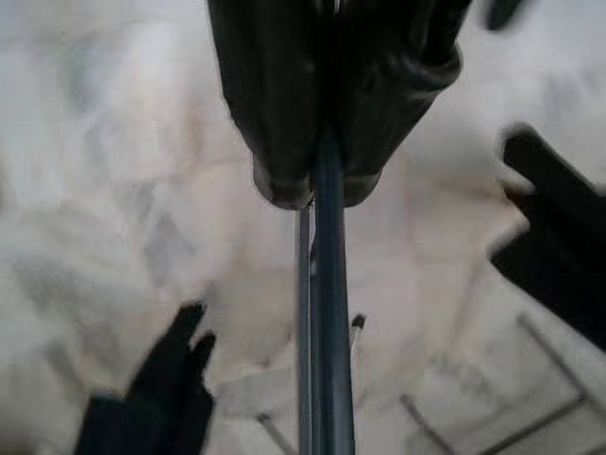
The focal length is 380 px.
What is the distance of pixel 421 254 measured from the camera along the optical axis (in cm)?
89.7

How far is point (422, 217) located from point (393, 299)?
0.224 metres

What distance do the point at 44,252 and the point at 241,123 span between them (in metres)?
0.988

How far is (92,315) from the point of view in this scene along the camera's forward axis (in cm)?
93.8

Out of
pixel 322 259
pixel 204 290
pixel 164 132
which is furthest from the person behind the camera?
pixel 204 290

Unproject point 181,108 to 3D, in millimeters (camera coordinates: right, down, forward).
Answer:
(-238, -243, 735)

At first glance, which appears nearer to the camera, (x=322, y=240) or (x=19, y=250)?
(x=322, y=240)

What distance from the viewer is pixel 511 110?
77.2 centimetres

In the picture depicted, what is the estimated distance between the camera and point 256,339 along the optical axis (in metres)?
0.989

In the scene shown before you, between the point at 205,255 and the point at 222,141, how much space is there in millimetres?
269

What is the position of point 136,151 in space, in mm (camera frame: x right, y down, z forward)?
(-341, -168, 772)

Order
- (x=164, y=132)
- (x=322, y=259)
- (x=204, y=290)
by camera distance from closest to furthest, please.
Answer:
(x=322, y=259), (x=164, y=132), (x=204, y=290)

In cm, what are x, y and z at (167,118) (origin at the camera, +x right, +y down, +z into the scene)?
(-26.8, -22.6, 74.3)

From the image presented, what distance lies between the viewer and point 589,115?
78.1 cm

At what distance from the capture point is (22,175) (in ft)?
2.619

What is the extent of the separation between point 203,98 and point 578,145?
0.795 m

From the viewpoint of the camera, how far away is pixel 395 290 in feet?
3.068

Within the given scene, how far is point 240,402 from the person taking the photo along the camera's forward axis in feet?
3.600

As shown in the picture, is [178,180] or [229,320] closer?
[178,180]

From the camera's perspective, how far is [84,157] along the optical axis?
30.64 inches

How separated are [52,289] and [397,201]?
2.760ft

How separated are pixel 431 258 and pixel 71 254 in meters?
0.843

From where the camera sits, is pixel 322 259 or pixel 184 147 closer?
pixel 322 259
